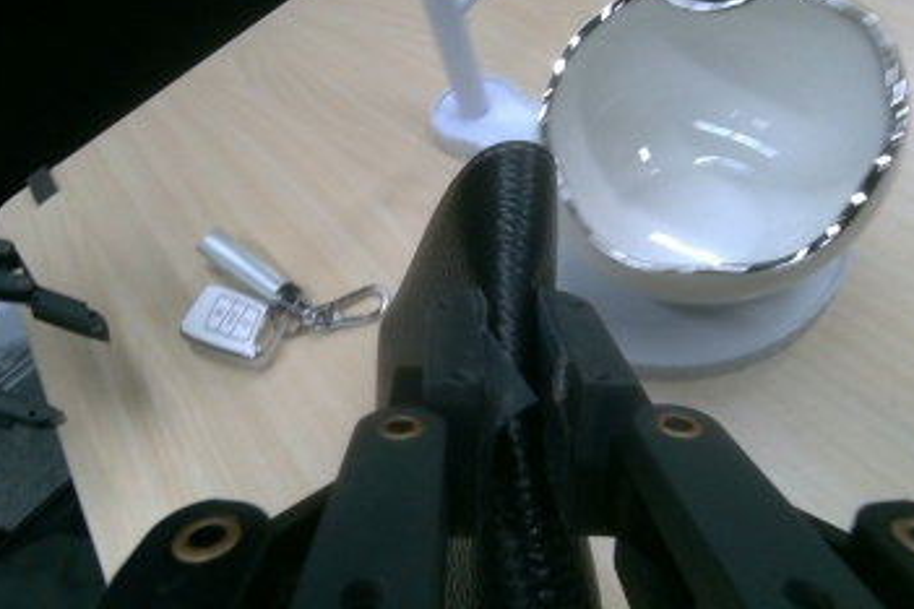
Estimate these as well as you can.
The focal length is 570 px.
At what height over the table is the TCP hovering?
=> 16 cm
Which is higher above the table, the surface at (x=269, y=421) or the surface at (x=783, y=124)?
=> The surface at (x=783, y=124)
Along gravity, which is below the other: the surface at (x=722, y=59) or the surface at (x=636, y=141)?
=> The surface at (x=636, y=141)
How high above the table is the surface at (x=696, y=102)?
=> 7 cm
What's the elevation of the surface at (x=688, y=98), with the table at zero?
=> 7 cm
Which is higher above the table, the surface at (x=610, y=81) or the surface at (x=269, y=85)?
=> The surface at (x=610, y=81)
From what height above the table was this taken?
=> 26 cm
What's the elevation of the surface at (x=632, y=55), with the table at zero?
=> 9 cm
